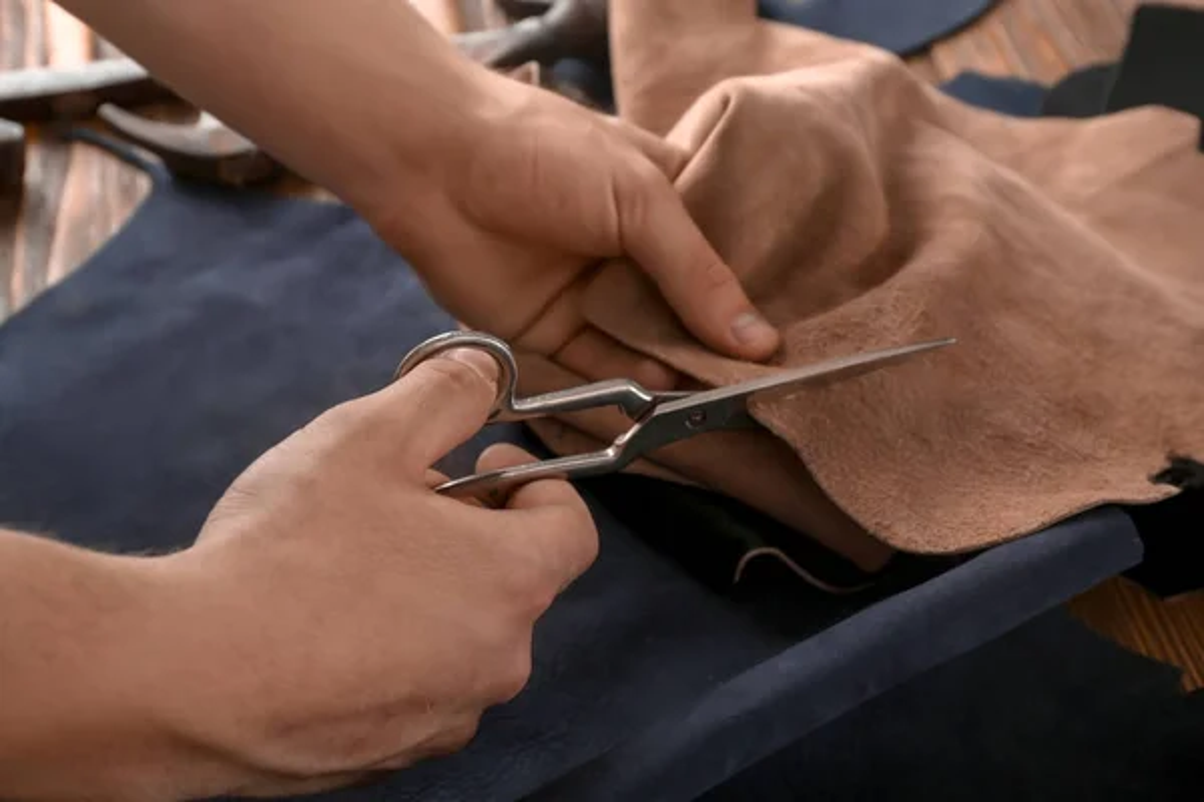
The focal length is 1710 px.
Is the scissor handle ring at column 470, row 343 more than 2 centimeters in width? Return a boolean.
True

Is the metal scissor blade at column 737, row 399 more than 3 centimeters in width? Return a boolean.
False

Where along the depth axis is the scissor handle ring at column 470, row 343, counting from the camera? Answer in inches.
20.0 inches

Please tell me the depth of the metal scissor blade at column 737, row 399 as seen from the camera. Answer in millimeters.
552 millimeters

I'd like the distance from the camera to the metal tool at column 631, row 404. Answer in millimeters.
537 millimeters

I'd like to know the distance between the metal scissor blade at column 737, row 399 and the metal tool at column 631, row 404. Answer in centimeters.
3.7 centimeters

